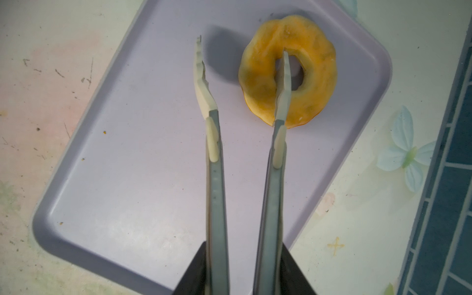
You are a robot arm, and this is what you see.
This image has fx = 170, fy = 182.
<question>Can you see if the smooth lilac tray at (128, 179) is left of the fingertips? Yes or no?</question>
<answer>yes</answer>
<question>Measured only along the gripper's pointing direction, how far away from the fingertips is the smooth lilac tray at (128, 179)?</question>
<answer>9.6 centimetres</answer>
